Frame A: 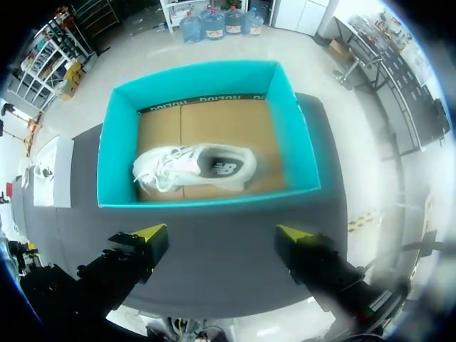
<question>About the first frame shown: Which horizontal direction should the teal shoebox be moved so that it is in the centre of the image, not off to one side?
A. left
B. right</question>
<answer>B</answer>
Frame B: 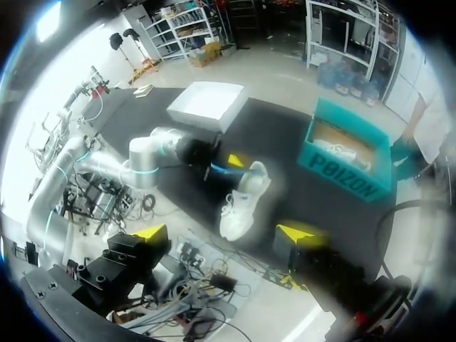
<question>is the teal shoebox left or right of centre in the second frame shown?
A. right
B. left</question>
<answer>A</answer>
